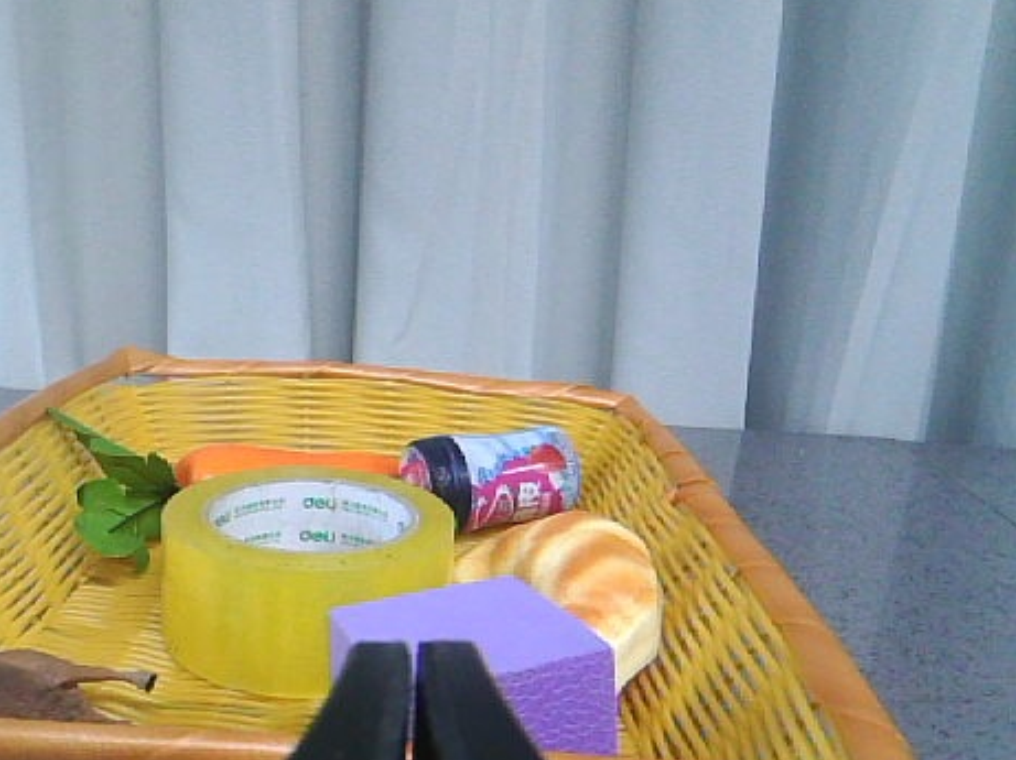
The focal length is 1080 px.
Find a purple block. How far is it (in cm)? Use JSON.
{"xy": [554, 666], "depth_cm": 26.4}
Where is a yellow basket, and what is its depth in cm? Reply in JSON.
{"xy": [759, 741], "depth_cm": 28.4}
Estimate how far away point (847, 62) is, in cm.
69.1
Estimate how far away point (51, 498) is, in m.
0.437
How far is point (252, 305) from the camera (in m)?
0.737
